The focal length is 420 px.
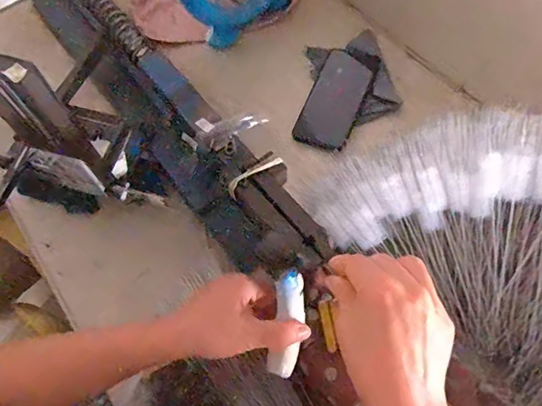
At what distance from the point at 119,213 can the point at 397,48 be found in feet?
1.59

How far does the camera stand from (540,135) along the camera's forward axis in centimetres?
40.4

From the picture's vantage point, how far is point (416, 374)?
0.26m

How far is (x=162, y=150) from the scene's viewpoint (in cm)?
53.0

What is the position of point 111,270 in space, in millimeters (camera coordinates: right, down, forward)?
(-210, 88, 541)

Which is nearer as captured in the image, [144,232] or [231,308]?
[231,308]

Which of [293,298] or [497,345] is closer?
[293,298]

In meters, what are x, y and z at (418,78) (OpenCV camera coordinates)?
(0.224, -0.191, 0.656)

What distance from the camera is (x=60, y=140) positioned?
1.484 feet

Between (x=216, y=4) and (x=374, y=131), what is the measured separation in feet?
1.00

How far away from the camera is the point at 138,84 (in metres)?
0.47

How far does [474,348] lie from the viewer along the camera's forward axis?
445 mm

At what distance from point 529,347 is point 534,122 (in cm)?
22.1

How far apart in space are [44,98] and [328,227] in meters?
0.31

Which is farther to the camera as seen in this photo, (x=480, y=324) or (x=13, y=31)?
(x=13, y=31)

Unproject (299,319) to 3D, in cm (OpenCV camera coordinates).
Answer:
(2.5, 10.3, 37.4)

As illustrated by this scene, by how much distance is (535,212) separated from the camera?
395 millimetres

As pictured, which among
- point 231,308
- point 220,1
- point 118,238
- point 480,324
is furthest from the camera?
point 220,1

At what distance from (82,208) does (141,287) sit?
13.2 cm

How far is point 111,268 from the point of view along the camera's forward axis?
542 mm

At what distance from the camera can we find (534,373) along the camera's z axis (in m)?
0.43

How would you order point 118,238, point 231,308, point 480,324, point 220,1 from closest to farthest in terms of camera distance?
point 231,308
point 480,324
point 118,238
point 220,1

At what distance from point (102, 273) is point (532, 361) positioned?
1.627 ft
